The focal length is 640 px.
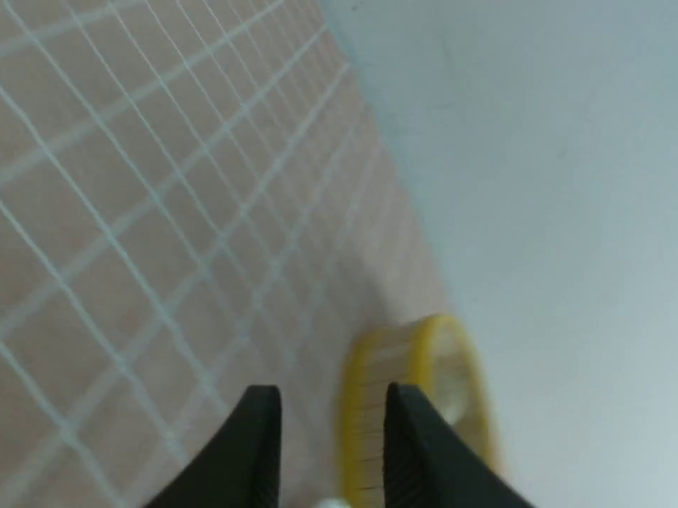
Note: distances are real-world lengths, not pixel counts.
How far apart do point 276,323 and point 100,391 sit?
0.455ft

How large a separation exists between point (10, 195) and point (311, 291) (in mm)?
214

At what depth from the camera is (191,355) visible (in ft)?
0.952

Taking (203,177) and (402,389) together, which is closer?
(402,389)

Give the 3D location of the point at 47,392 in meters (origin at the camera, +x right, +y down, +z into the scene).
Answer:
(-0.101, 0.048, 0.217)

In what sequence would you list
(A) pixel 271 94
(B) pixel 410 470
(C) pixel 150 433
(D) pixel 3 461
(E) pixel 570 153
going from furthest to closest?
(E) pixel 570 153
(A) pixel 271 94
(C) pixel 150 433
(D) pixel 3 461
(B) pixel 410 470

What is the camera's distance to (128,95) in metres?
0.324

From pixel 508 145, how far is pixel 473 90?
0.067 m

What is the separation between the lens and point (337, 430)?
0.390 metres

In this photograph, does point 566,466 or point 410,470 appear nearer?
point 410,470

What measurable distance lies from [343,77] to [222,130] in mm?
282

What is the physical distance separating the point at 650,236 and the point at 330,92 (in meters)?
0.360

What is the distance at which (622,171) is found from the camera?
25.78 inches

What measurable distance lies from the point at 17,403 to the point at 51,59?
163 mm

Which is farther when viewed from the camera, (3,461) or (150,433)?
(150,433)

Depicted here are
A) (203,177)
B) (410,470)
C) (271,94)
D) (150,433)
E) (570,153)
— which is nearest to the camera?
(410,470)

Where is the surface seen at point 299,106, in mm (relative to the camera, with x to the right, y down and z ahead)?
(-32, -119, 511)

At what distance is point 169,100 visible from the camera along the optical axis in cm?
35.5

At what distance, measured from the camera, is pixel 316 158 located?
0.503 m

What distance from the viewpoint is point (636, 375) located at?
0.732m

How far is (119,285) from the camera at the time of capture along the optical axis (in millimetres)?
265

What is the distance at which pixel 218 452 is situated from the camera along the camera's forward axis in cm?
8.9

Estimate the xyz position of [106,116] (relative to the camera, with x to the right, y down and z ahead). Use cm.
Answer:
(-11.2, -6.6, 30.3)
